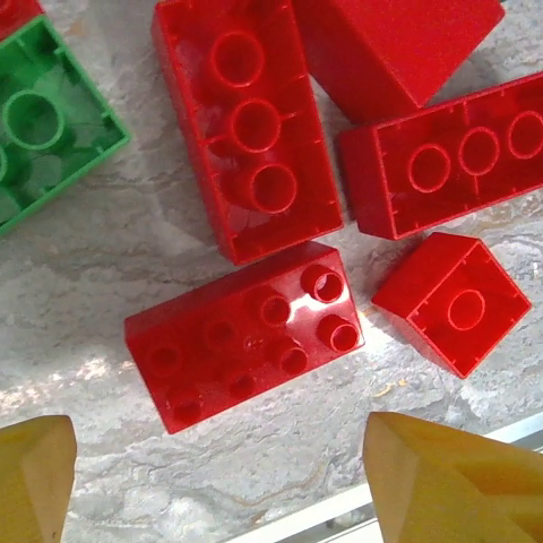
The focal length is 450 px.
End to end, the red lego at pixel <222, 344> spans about 6.1 centimetres.
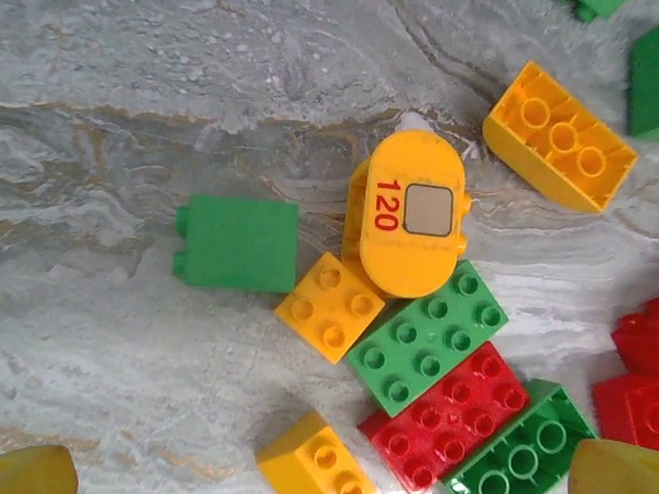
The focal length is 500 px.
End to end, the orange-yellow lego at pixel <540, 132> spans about 6.3 centimetres.
